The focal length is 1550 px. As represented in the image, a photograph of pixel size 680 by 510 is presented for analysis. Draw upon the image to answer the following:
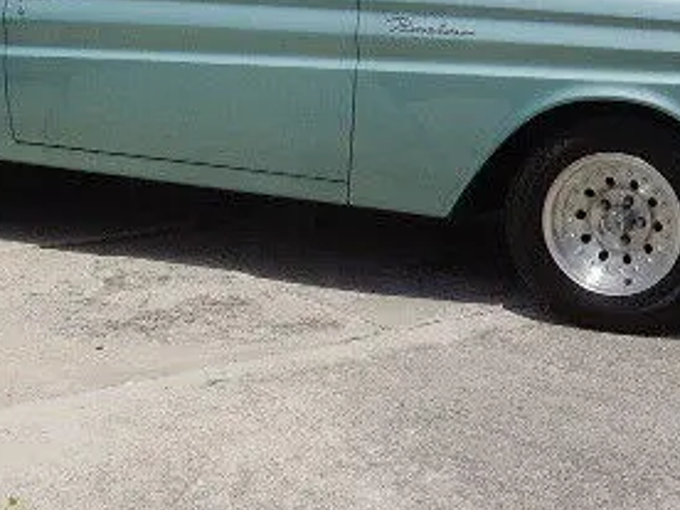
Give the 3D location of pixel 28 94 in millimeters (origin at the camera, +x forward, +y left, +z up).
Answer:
(6182, 1262, 647)

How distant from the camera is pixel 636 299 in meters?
5.35

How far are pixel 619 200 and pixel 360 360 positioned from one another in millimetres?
1057

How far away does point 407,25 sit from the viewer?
17.8ft

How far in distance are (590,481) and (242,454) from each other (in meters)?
0.95

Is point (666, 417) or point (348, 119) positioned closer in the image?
point (666, 417)

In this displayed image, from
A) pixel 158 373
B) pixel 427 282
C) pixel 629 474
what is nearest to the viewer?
pixel 629 474

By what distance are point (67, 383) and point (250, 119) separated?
4.32 feet

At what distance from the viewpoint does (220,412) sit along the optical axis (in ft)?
15.3

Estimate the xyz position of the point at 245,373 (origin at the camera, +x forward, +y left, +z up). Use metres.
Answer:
(5.01, 0.31, -0.38)

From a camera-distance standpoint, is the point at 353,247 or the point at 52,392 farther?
the point at 353,247

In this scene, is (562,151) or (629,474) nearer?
(629,474)

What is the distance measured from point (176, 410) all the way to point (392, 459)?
73cm

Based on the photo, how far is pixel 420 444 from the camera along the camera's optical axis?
14.7ft

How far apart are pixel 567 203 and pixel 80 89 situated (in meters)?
1.98

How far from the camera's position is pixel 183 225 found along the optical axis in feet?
23.0

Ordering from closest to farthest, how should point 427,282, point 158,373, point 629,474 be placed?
point 629,474 < point 158,373 < point 427,282

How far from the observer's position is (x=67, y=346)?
529 centimetres

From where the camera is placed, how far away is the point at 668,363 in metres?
5.14

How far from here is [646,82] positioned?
5128 millimetres

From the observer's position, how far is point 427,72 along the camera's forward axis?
541cm

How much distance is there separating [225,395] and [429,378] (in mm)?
668

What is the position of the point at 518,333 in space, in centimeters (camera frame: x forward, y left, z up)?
(545, -62, -27)
